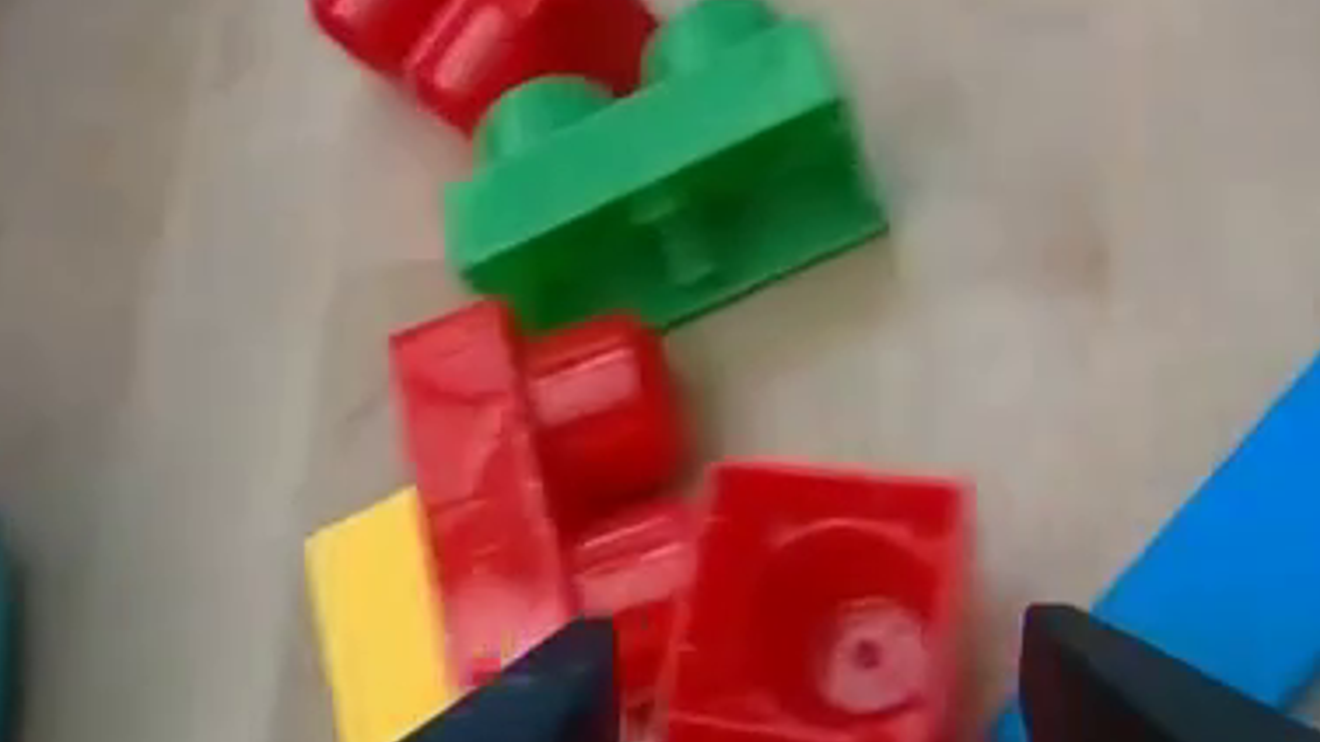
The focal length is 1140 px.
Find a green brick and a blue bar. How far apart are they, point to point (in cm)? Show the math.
Green brick: at (670, 169), depth ≈ 16.3 cm
Blue bar: at (1293, 512), depth ≈ 13.8 cm
Difference in the image plane ≈ 9.1 cm
Depth difference = 16.3 − 13.8 = 2.5 cm
Total distance = √(difference in the image plane² + depth difference²) = √(9.1² + 2.5²) = 9.4 cm
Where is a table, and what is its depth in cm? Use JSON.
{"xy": [1262, 57], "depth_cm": 17.3}
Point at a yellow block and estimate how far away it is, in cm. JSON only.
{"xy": [376, 617], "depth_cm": 17.5}
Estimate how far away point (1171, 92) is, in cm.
17.6
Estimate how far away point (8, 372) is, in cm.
23.9
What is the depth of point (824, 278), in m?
0.18
